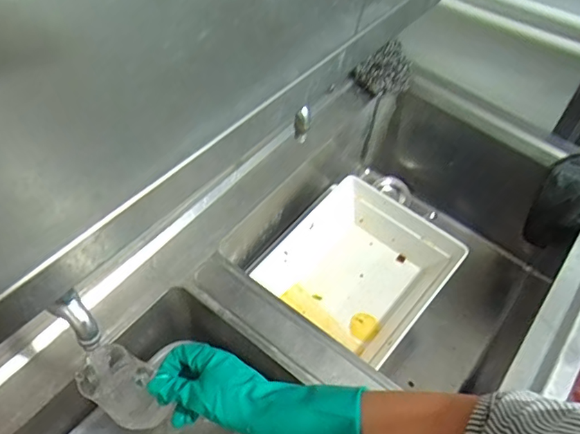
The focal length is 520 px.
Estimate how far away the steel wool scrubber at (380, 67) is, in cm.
101.1
